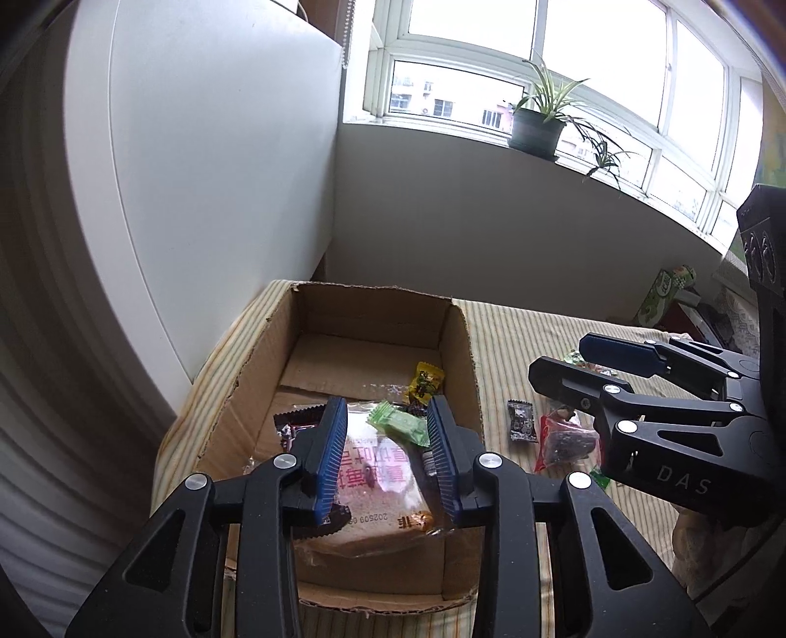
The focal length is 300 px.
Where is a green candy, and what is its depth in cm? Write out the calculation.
Location: (401, 424)
Opposite edges: (395, 439), (407, 411)
Apparent size = √((407 − 395)² + (439 − 411)²) = 30 px
Real size ≈ 2.2 cm
Depth = focal length × real size ÷ apparent size = 300 × 2.2 ÷ 30 = 22.0 cm
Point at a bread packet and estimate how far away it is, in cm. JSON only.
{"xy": [378, 481], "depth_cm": 16.9}
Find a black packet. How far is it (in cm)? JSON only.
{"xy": [521, 420], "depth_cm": 25.4}
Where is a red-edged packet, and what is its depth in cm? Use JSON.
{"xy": [564, 441], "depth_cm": 21.4}
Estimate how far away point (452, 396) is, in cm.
25.3
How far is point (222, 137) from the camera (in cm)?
21.4
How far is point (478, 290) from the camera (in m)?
0.86
